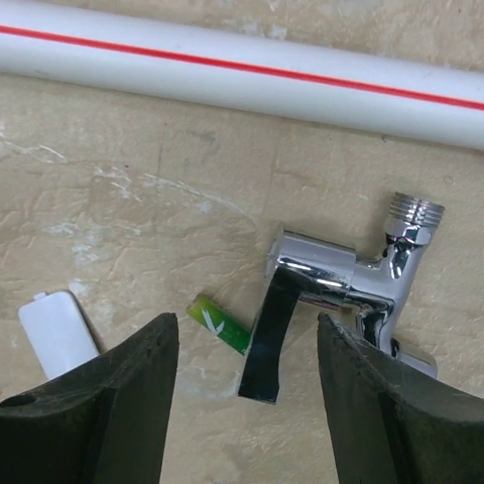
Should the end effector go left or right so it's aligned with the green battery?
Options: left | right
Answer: left
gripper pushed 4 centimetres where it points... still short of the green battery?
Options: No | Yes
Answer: No
